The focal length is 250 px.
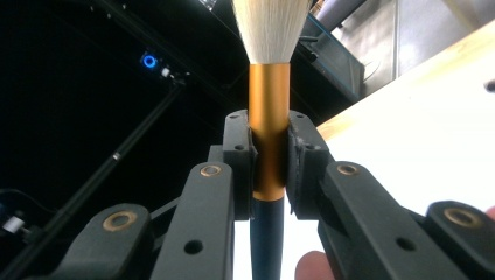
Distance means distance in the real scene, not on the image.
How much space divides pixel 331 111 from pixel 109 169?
1.205 m

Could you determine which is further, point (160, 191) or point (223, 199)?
point (160, 191)

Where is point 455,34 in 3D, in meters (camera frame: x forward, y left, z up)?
(1.492, -1.236, 0.625)

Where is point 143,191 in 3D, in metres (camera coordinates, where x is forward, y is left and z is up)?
(1.153, 0.469, -0.238)

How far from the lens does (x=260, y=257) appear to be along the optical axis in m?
0.113

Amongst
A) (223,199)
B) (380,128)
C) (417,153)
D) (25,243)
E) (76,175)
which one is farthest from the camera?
(76,175)

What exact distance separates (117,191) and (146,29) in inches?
33.09

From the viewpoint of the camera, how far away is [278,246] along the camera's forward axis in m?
0.112

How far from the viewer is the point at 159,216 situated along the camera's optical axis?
2.63 inches

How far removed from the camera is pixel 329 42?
184.1 centimetres

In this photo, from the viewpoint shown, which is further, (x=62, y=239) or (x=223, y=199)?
(x=62, y=239)

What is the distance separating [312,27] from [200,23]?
2.833 ft

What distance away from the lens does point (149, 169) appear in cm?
120.3

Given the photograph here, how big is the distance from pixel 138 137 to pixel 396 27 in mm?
2265

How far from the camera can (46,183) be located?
1006 millimetres

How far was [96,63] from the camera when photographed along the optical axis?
4.083ft

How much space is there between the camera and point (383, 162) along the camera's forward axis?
307mm
